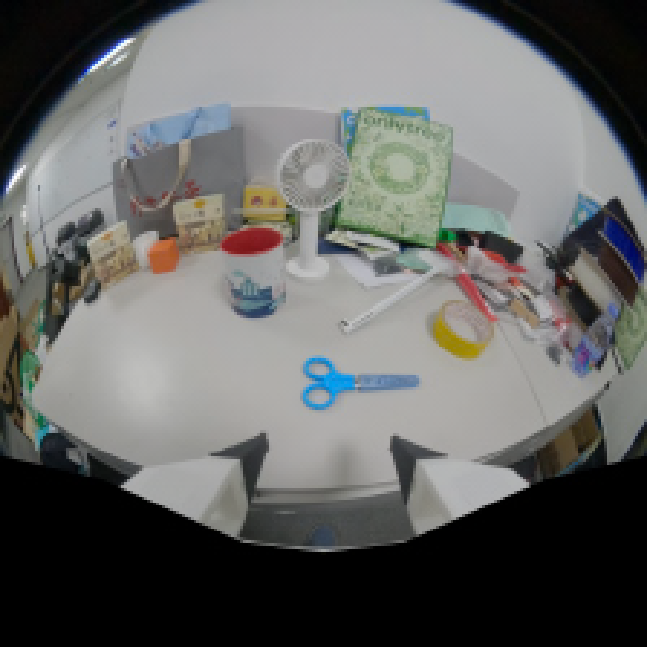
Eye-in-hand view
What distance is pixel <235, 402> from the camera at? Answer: Approximately 23.7 centimetres
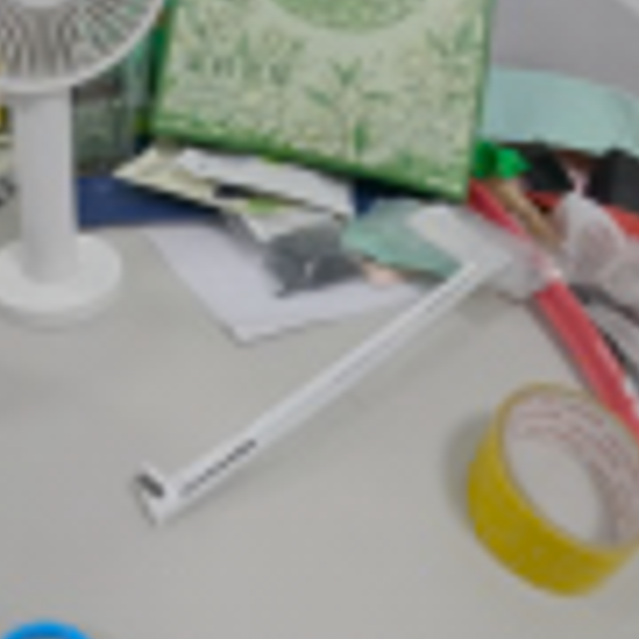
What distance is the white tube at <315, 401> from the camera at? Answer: Approximately 24.4 centimetres
